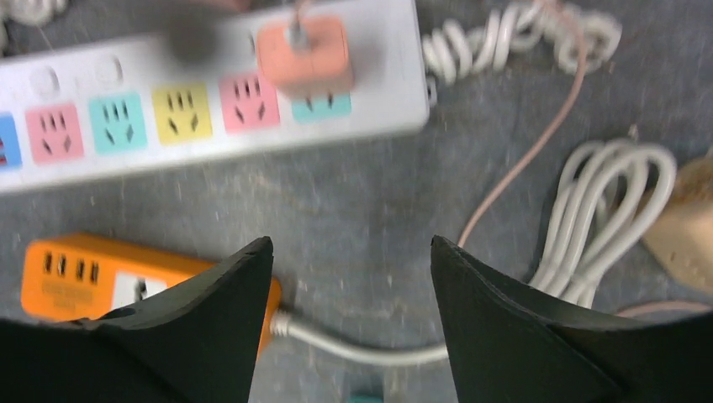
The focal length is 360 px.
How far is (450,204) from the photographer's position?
0.236 meters

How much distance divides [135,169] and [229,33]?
10.3 centimetres

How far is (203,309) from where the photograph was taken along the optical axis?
0.081m

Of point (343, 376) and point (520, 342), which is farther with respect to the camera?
point (343, 376)

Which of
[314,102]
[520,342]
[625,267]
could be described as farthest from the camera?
[625,267]

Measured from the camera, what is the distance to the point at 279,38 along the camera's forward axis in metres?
0.165

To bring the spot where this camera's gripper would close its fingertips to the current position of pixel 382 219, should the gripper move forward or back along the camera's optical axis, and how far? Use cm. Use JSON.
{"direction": "forward", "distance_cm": 9.0}

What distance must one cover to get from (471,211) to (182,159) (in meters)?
0.184

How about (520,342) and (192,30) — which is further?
(192,30)

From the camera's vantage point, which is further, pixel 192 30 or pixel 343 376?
pixel 343 376

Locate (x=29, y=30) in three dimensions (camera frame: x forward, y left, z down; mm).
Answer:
(251, 226, -120)

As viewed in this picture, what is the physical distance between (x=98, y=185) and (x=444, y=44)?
249 mm

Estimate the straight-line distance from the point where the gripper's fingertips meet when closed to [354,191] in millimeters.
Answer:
94

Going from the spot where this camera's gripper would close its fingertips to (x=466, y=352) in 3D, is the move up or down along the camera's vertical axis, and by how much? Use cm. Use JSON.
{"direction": "down", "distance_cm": 2.5}

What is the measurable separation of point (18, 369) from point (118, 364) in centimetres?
1.4

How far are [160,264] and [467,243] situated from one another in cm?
19.8

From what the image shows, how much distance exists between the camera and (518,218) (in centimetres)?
23.3

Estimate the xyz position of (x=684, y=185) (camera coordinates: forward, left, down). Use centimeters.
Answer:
(19.8, -18.1, -0.9)

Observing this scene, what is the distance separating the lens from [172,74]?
0.703 feet

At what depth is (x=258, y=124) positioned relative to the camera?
0.213 m

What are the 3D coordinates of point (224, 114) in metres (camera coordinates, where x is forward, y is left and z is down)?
(0.214, 0.077, -0.052)

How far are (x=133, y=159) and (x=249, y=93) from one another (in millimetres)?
83

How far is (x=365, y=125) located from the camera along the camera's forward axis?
0.208m

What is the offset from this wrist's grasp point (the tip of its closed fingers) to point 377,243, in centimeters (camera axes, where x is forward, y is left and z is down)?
(9.1, -1.6, 1.0)

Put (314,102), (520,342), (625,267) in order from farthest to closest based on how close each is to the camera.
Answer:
(625,267), (314,102), (520,342)

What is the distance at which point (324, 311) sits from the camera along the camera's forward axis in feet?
0.809

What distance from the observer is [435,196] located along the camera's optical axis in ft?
0.775
